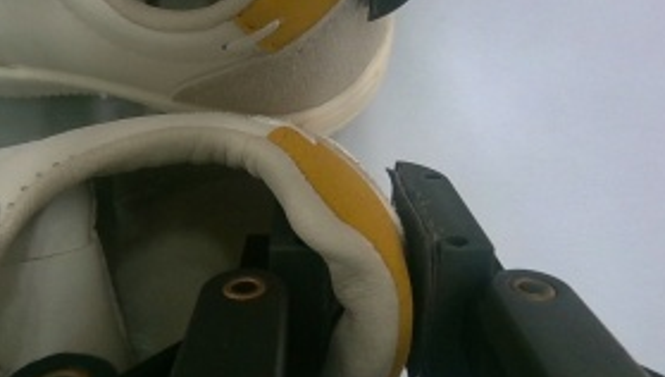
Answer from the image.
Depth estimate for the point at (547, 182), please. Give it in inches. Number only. 6.2
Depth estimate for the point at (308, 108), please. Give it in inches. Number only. 4.6
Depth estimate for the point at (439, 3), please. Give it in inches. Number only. 6.8
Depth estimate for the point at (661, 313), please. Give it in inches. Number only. 5.8
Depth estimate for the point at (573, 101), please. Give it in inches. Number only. 6.4
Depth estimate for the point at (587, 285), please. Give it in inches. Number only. 5.9
